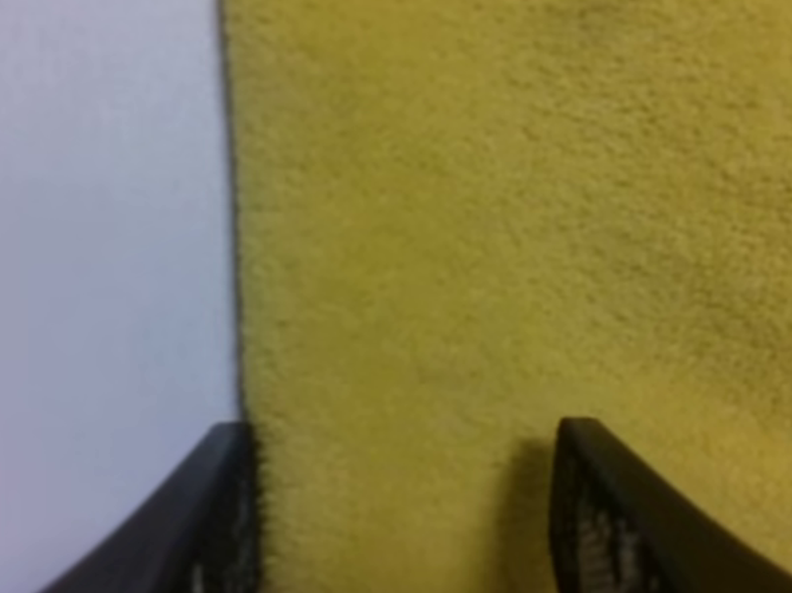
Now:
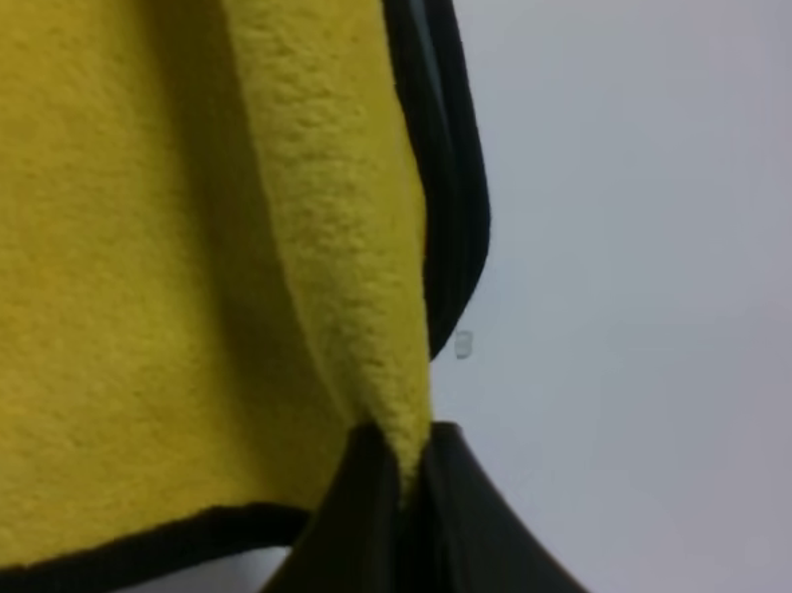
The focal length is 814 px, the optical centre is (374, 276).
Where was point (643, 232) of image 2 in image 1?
out of view
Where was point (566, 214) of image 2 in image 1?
out of view
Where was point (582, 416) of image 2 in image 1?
out of view
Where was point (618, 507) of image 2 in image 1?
out of view
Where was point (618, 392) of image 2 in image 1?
out of view
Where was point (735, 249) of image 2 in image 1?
out of view
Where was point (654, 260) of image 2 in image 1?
out of view
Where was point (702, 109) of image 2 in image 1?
out of view
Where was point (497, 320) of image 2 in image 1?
out of view
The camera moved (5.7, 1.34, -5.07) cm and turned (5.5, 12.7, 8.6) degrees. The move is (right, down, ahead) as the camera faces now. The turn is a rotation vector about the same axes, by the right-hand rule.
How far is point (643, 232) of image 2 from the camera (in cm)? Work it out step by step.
Same point in image 1: out of view, so can't triangulate
Depth ≈ 21.0 cm
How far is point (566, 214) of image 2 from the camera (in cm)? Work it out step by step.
Same point in image 1: out of view, so can't triangulate
Depth ≈ 19.9 cm
